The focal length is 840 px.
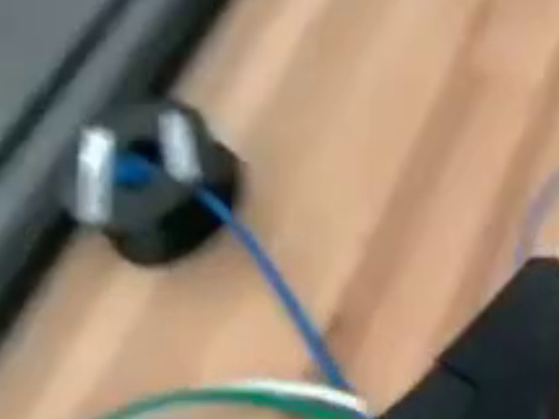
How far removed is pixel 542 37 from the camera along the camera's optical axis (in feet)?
1.215

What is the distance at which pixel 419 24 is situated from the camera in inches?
15.94

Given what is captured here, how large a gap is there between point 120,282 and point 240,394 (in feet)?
0.288

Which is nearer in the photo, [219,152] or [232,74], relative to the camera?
[219,152]

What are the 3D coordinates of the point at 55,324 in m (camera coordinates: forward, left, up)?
(0.398, 0.092, -0.048)

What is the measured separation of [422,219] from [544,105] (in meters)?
0.074

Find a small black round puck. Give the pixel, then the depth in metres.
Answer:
[157,173], 0.378 metres

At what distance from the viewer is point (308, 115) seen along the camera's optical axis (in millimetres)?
404

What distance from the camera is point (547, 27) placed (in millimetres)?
372

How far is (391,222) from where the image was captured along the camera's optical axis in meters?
0.354

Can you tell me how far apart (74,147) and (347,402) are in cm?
17.7

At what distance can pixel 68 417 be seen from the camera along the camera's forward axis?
1.213 ft

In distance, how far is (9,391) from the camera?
1.276 feet

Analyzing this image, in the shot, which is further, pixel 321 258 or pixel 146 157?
pixel 146 157

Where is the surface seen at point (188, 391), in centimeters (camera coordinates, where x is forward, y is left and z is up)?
(34.7, 3.2, -7.0)

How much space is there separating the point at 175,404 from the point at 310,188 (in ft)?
0.343

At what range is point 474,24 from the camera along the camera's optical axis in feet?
1.282
